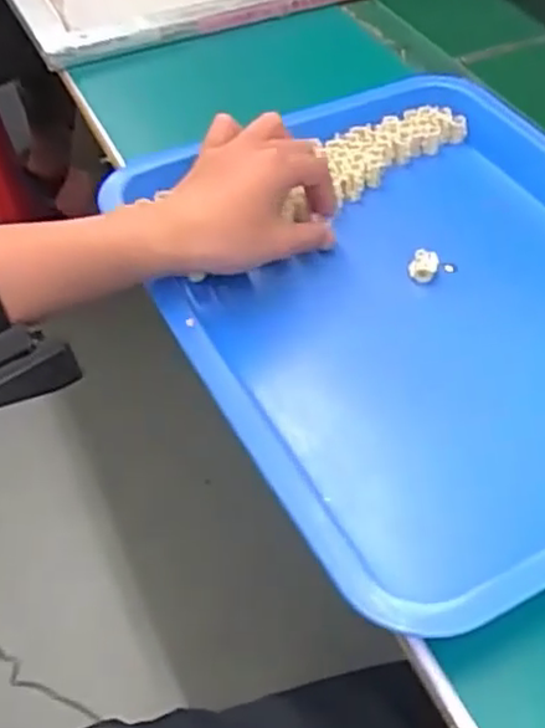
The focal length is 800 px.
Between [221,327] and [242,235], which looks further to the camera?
[221,327]

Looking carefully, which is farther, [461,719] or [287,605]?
[287,605]

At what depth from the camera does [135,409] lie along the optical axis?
1049mm

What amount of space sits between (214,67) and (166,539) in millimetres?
609

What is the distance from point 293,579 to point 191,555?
14.3 cm

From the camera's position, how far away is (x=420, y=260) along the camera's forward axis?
562 mm

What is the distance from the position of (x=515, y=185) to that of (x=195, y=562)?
689mm

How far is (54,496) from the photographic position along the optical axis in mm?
1103

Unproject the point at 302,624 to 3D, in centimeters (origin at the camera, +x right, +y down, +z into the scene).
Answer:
(4.1, 35.2, 108.2)

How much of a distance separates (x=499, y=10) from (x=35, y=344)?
0.851 meters

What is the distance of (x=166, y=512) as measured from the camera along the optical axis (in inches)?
43.15

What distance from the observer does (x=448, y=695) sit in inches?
15.03

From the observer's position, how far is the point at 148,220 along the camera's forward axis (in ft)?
1.657

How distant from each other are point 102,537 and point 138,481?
0.096 metres

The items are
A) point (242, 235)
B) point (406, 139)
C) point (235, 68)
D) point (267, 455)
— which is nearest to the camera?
point (267, 455)

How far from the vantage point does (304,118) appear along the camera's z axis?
2.257 ft

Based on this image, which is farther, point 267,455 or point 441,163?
point 441,163

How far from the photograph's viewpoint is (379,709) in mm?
449

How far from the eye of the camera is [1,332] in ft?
1.520

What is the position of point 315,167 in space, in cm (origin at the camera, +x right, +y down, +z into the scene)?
(3.0, -13.4, 54.7)

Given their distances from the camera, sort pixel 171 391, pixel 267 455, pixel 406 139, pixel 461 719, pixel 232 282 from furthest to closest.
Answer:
pixel 171 391 > pixel 406 139 > pixel 232 282 > pixel 267 455 > pixel 461 719

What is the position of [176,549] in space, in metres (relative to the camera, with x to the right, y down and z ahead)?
(-0.130, 0.254, 1.106)

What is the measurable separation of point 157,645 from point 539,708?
2.633 ft
